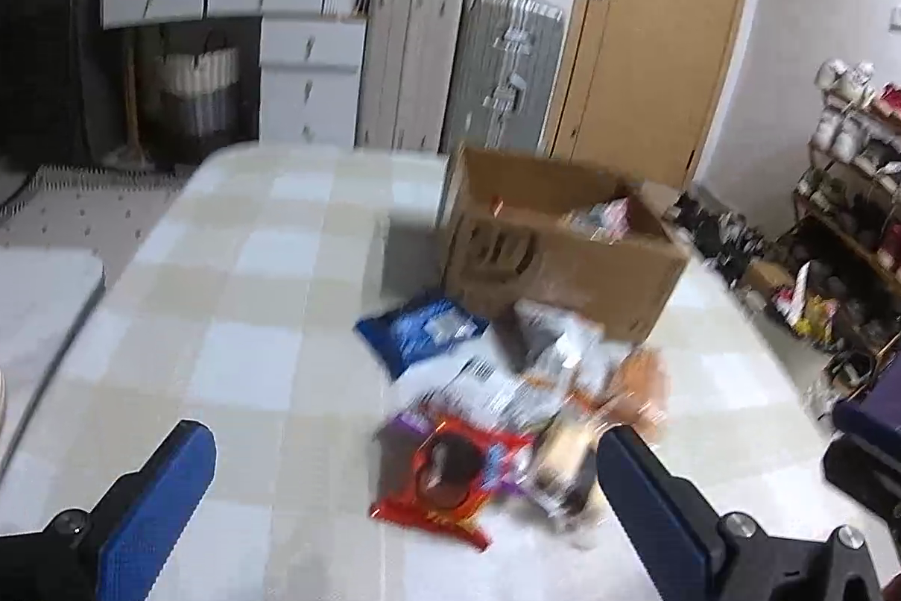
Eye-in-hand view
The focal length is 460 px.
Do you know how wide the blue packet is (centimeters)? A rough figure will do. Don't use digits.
Five centimetres

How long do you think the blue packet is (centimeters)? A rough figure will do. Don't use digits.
Eight centimetres

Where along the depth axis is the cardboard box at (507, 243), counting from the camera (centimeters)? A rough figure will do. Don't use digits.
Thirty-six centimetres

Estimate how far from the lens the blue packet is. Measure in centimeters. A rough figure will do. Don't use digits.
Thirty-six centimetres

